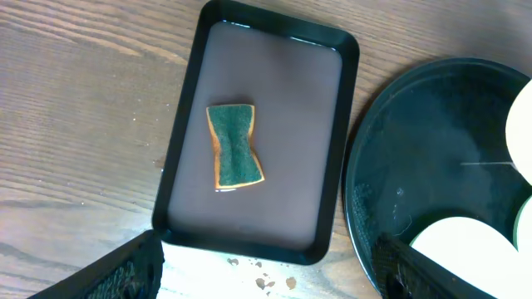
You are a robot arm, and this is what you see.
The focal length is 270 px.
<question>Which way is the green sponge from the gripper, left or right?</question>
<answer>left</answer>
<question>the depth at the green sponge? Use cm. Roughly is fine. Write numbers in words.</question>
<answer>thirty centimetres</answer>
